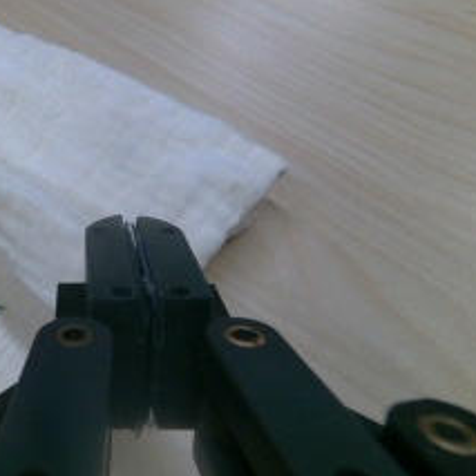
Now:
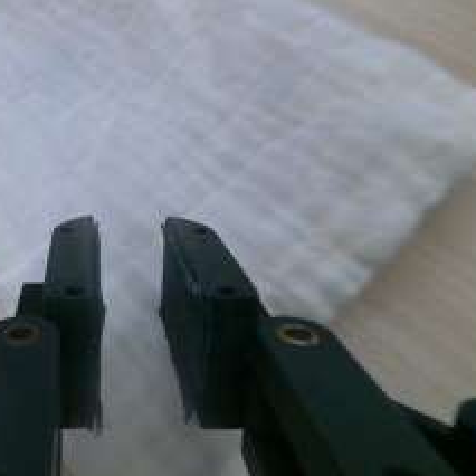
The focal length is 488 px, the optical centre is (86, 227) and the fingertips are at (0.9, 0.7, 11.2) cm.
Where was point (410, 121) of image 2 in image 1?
[215, 168]
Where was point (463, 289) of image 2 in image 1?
[251, 301]
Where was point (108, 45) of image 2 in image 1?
[0, 123]
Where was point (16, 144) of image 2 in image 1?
out of view
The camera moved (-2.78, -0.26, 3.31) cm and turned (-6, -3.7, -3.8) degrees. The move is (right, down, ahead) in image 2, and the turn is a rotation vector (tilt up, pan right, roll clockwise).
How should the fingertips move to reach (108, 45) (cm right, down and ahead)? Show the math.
Match in image 1: (0, 123)
Lens distortion: small
Corrected for the turn = (0, 123) rotated by (6, 3.7, 3.8) degrees = (39, 65)
Disparity in x = 39 − 108 = -69 px
Pixels from centre = 39 − 86 = -47 px
Depth = (focal length × move right − pixels from centre × move ahead) ÷ disparity = (488 × (-2.78) − (-47) × 3.31) ÷ (-69) = (-1356.64 − (-155.57)) ÷ (-69) = -1201.07 ÷ (-69) = 17.4 cm
Right of the camera = (x − centre x) × depth ÷ focal length = (108 − 86) × 17.4 ÷ 488 = 0.8 cm
Down from the camera = (y − centre y) × depth ÷ focal length = (45 − 227) × 17.4 ÷ 488 = -6.5 cm
Offset = (right, down, depth) − fingertips = (0.8, -6.5, 17.4) − (0.9, 0.7, 11.2) = (-0.1, -7.2, 6.2) cm
Between the fingers? no
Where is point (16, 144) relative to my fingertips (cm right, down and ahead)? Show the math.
Match in image 1: out of view, so can't triangulate
Estimated depth ≈ 16.1 cm
Right of the camera = (x − centre x) × depth ÷ focal length = (16 − 86) × 16.1 ÷ 488 = -2.3 cm
Down from the camera = (y − centre y) × depth ÷ focal length = (144 − 227) × 16.1 ÷ 488 = -2.7 cm
Offset = (right, down, depth) − fingertips = (-2.3, -2.7, 16.1) − (0.9, 0.7, 11.2) = (-3.2, -3.4, 4.9) cm
Between the fingers? no
